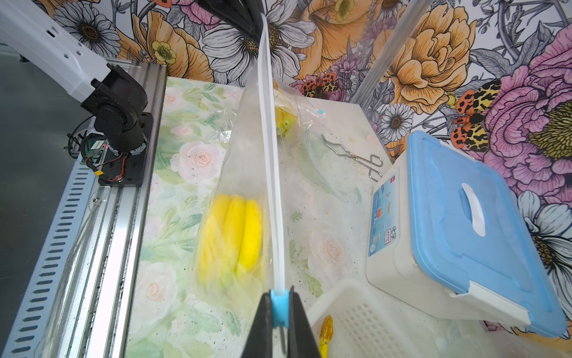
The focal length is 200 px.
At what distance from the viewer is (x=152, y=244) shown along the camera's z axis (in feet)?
1.179

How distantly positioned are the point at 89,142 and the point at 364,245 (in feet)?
2.110

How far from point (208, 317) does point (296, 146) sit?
44.6 centimetres

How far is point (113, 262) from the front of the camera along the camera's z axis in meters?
0.332

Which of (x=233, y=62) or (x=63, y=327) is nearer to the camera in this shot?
(x=63, y=327)

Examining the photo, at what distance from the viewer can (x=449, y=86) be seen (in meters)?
0.570

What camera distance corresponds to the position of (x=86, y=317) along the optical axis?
0.952 feet

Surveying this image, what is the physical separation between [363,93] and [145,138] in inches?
31.23

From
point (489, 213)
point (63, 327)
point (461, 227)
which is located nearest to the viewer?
point (63, 327)

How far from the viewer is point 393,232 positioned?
1.278 feet

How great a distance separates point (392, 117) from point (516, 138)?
1.122ft

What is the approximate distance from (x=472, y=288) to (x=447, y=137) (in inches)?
18.16

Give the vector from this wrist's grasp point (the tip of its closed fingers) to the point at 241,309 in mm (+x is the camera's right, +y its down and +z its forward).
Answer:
(-69, 147, 252)

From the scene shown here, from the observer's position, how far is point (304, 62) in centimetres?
69.4

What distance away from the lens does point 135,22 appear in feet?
1.699

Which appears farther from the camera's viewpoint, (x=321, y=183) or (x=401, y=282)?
(x=321, y=183)

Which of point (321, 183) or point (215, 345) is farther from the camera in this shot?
point (321, 183)

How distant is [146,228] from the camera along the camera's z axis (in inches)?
14.56

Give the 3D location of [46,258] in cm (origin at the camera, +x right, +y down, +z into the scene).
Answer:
(-36.4, 10.2, 30.9)

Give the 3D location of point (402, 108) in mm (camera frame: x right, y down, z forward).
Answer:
(429, -260, 705)

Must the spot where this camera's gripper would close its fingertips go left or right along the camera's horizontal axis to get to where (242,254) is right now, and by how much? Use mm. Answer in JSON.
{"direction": "left", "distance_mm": 67}

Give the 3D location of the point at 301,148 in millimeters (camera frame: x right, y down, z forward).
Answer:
(63, -107, 600)

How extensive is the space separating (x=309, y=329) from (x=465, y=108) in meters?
0.723

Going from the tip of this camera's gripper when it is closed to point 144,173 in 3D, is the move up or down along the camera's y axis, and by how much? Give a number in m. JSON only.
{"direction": "up", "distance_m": 0.077}

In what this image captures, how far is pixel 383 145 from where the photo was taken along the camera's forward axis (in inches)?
30.66

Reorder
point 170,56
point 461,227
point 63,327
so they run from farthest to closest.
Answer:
point 170,56, point 461,227, point 63,327

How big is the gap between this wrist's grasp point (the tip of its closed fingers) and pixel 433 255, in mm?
300
